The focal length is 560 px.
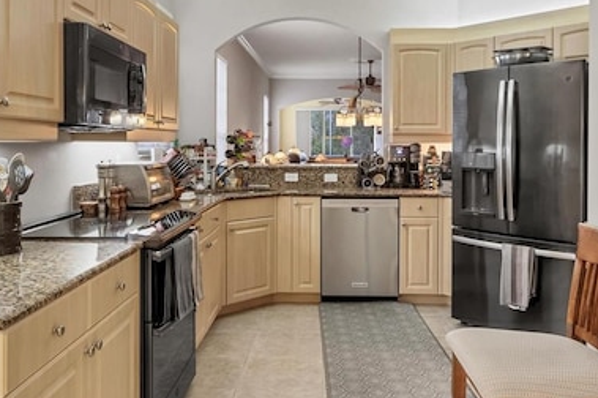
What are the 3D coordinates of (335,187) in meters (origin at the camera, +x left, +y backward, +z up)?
(-0.32, -4.91, 0.11)

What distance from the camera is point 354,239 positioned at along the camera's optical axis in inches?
180

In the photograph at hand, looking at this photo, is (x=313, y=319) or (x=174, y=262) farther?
(x=313, y=319)

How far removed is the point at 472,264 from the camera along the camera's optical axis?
12.8 feet

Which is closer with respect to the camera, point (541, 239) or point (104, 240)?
point (104, 240)

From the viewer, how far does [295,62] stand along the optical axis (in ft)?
33.8

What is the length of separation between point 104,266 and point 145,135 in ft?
5.78

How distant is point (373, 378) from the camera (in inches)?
127

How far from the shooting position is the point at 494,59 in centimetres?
418

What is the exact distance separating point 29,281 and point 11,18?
907 mm

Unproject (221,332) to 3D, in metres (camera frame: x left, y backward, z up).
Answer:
(0.53, -4.00, -0.90)

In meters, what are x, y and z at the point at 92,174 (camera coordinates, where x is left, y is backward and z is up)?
(1.25, -3.44, 0.15)

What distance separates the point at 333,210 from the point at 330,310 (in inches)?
30.3

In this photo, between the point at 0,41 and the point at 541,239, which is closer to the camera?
the point at 0,41

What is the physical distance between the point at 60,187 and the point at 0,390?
1.89m

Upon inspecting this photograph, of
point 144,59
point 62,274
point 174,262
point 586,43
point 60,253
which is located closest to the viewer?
point 62,274

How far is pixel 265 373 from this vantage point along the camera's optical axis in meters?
3.29

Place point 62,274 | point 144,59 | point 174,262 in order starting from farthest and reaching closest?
point 144,59 → point 174,262 → point 62,274

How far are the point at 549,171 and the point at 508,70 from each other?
0.69 m

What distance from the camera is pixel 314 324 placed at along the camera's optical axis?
4158 mm

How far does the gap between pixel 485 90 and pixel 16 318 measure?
3.20m

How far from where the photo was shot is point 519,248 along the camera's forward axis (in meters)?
3.56

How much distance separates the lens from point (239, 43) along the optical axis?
7812 millimetres
